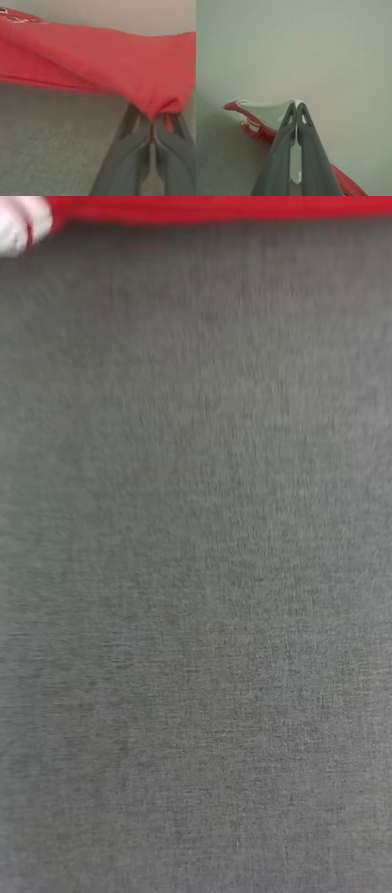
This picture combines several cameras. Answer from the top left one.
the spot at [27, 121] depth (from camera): 0.189 m
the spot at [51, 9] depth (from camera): 0.407 m
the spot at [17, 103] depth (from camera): 0.203 m
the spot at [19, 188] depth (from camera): 0.155 m
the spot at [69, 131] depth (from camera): 0.177 m
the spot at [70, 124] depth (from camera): 0.182 m
